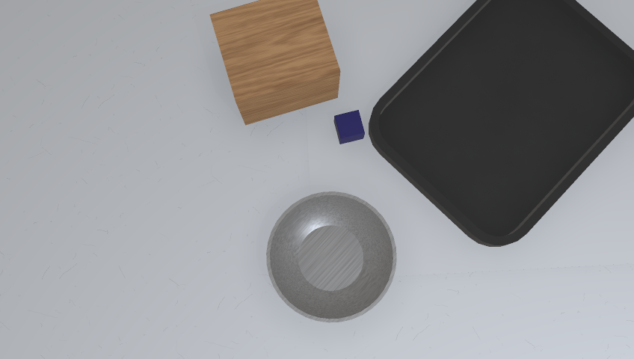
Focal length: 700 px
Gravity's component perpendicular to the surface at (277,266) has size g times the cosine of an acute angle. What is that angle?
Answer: 59 degrees
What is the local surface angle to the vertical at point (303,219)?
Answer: 42 degrees
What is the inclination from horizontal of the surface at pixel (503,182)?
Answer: 0 degrees
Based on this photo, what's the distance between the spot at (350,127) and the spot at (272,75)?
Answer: 0.089 m
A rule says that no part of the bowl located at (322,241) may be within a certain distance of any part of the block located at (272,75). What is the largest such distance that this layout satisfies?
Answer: 0.082 m
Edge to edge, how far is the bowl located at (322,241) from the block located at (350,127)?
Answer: 0.049 m
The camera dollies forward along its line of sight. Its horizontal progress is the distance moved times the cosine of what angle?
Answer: 80 degrees
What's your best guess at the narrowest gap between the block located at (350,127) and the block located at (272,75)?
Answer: 0.020 m
